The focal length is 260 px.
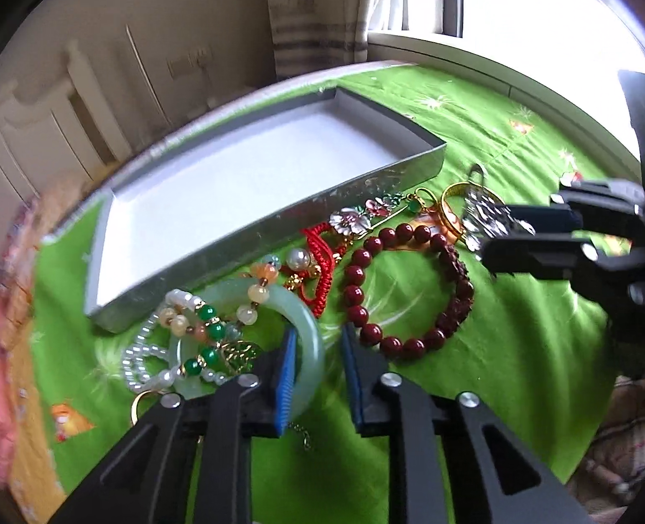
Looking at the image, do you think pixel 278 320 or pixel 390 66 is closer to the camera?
pixel 278 320

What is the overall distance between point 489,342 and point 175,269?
0.599 ft

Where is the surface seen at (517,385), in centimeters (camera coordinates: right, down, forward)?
(10.7, 6.6, 9.8)

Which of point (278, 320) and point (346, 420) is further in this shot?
point (278, 320)

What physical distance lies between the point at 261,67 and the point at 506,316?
3.853 feet

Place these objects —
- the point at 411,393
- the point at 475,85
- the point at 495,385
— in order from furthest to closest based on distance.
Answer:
the point at 475,85
the point at 495,385
the point at 411,393

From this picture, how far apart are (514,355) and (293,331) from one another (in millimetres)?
122

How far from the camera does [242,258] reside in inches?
6.13

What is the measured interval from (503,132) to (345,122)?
20.2 cm

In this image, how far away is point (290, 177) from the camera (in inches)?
7.91

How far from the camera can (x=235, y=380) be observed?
75mm

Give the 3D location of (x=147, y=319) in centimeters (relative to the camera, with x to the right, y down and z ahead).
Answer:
(-11.9, 3.8, 14.2)

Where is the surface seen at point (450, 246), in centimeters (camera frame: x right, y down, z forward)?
(7.6, -1.0, 14.0)

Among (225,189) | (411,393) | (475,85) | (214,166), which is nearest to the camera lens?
(411,393)

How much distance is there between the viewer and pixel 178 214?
0.195 meters

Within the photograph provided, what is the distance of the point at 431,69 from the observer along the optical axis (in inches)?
15.62

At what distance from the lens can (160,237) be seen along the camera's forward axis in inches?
7.16

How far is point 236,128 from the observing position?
0.243 meters

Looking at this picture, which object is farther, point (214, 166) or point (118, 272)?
point (214, 166)

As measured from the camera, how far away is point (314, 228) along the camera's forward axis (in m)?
0.156

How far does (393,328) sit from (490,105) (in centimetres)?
39.2

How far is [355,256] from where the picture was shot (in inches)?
5.58

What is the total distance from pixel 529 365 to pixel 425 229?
0.347ft
